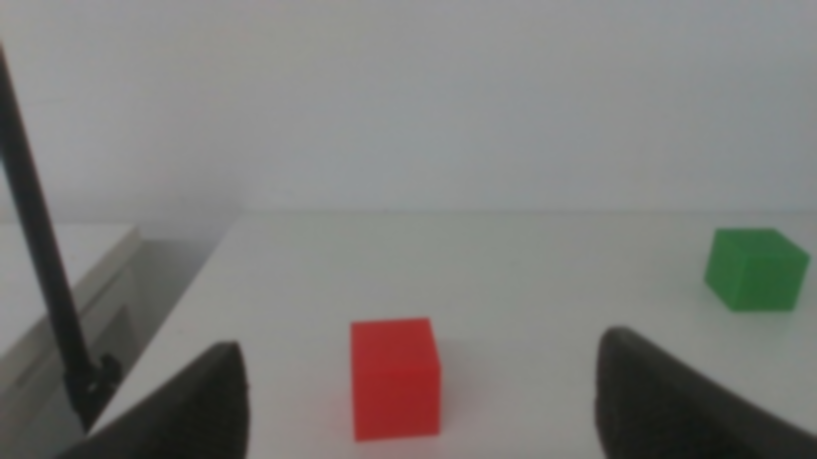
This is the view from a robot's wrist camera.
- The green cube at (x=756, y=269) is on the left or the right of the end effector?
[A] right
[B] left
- A
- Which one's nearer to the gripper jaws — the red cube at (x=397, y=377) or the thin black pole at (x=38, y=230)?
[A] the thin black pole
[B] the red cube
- B
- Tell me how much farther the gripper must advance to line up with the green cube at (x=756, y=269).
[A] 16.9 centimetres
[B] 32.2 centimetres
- B
